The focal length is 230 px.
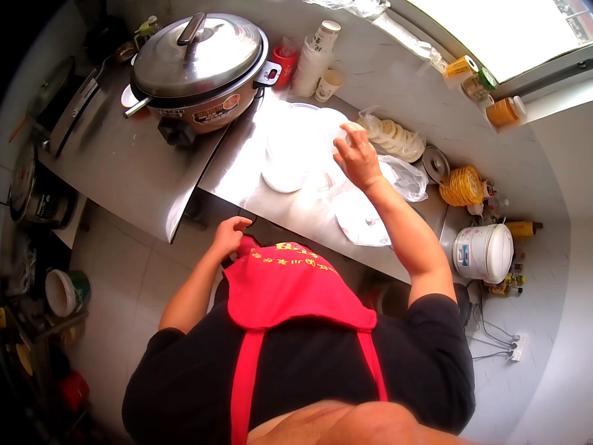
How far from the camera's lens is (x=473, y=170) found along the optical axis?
0.810 meters

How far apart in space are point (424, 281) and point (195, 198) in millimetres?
1269

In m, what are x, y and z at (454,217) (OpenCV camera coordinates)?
(0.783, -0.034, 0.940)

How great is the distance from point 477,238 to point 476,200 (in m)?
0.173

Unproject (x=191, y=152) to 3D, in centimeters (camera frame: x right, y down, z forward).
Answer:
(-42.4, -28.0, 81.3)

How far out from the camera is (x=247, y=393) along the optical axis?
15.9cm

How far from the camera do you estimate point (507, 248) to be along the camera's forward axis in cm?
67.3

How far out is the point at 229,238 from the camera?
54.0 cm

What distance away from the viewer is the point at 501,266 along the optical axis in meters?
0.674

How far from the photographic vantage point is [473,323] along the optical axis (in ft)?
3.123

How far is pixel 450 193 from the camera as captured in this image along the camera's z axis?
32.78 inches

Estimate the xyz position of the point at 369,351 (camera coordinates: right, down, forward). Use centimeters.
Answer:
(7.9, 14.6, 21.7)

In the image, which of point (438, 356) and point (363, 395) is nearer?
point (363, 395)

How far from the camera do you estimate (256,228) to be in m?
1.283

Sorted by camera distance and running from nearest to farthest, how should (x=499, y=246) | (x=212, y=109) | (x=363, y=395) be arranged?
(x=363, y=395) < (x=212, y=109) < (x=499, y=246)

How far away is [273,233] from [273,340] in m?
1.051

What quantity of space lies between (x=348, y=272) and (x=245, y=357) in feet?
4.904

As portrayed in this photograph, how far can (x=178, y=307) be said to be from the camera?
398mm

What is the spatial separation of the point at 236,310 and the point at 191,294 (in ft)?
0.701

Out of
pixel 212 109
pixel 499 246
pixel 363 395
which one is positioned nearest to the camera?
pixel 363 395

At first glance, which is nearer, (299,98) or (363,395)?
(363,395)

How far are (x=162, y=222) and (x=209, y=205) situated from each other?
22.87 inches

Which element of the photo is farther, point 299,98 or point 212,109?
point 299,98
